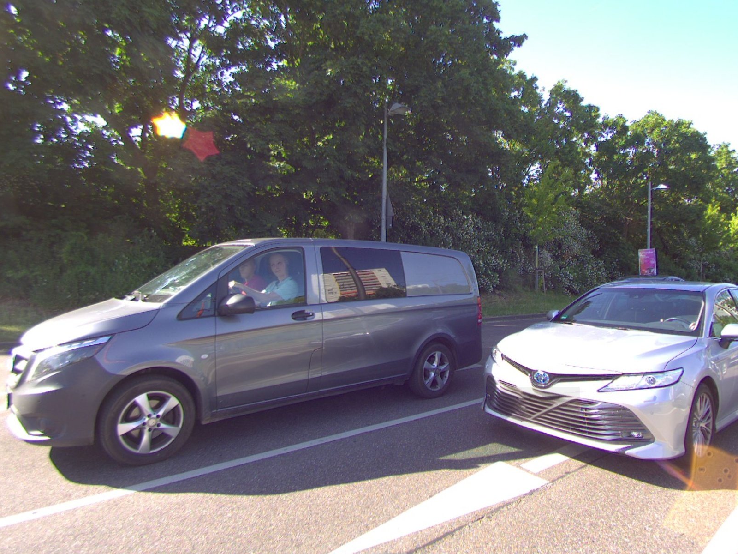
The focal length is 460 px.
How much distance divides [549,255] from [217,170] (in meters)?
18.6

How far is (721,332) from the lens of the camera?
4195mm

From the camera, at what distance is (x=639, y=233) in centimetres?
3006

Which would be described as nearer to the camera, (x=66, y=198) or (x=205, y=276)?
(x=205, y=276)

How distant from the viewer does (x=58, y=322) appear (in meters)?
3.96

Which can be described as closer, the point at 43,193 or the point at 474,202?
the point at 43,193

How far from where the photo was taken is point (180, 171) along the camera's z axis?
1185 centimetres

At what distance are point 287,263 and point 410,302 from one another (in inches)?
58.0

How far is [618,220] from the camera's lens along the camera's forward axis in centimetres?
3110

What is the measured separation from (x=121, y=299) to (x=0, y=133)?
8.60 meters

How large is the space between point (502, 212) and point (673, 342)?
2125 cm

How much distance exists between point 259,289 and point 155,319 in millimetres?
1693

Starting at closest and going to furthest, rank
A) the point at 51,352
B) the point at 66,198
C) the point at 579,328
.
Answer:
the point at 51,352 < the point at 579,328 < the point at 66,198

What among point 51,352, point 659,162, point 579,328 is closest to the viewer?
point 51,352

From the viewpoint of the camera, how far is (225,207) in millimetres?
12255

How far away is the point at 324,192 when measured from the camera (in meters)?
14.2

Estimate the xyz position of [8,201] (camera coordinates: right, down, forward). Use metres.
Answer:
(-11.52, -2.31, 15.27)

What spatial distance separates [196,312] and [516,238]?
23003 millimetres

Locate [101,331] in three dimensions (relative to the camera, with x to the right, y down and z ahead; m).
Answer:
(-2.05, 0.40, 3.62)

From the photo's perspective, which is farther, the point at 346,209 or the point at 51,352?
the point at 346,209

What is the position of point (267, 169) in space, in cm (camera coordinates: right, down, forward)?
(-287, -295, 1318)

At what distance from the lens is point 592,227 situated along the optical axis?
28.8m

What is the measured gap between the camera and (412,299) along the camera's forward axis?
210 inches
